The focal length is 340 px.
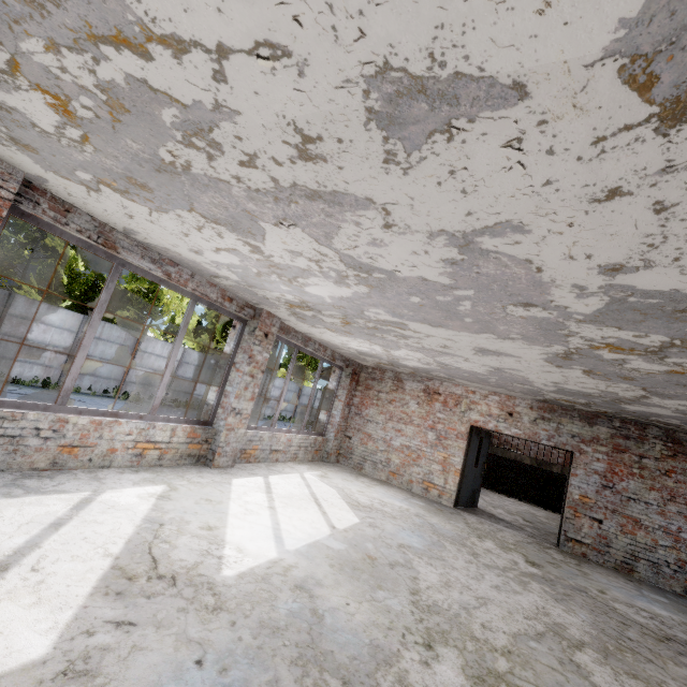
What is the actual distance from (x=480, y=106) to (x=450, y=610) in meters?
4.53

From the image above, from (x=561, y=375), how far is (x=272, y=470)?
19.4ft

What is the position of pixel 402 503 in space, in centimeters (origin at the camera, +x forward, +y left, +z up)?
(783, -133, -366)

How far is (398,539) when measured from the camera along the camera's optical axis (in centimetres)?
545

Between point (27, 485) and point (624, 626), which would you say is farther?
point (624, 626)

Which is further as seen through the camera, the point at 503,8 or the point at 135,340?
the point at 135,340

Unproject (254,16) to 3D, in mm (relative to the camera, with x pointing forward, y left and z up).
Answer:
(1401, 361, 1333)

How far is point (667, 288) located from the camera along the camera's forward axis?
245cm

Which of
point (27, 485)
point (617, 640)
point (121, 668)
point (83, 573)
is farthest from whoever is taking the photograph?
point (617, 640)

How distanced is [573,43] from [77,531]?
15.6 ft

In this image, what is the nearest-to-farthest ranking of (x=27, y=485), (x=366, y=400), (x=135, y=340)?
(x=27, y=485)
(x=366, y=400)
(x=135, y=340)

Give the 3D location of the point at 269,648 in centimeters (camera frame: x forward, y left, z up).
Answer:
(246, 53, -218)

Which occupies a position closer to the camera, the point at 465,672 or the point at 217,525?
the point at 465,672

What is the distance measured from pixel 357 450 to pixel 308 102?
992 centimetres

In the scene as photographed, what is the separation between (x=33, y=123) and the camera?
2.64m

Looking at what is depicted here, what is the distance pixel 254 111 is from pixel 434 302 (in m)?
2.71

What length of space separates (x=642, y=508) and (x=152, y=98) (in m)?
10.5

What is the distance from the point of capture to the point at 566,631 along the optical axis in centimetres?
396

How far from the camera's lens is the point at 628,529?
24.3 ft

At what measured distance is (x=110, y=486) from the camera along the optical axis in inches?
173

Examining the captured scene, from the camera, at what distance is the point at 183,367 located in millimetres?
22391

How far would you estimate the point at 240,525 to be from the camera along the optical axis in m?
4.34

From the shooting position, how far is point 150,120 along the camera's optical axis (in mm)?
2219
